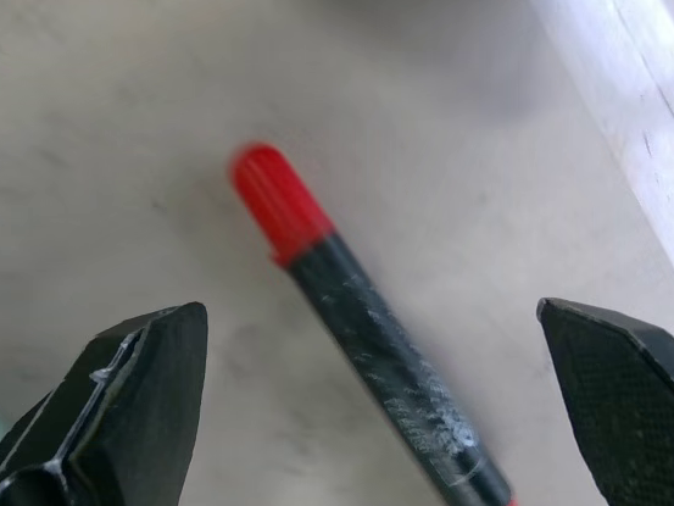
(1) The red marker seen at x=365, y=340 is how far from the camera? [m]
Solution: The camera is 0.119 m from the red marker seen at x=365, y=340.
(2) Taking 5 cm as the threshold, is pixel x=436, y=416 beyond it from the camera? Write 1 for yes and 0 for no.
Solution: 1
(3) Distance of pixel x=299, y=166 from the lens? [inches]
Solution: Maybe 5.1 in.
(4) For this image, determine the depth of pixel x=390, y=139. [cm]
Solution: It's about 13.6 cm away.
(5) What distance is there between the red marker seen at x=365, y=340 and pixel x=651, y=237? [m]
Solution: Best guess: 0.101 m.
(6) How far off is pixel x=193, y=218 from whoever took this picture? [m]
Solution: It's about 0.121 m away.
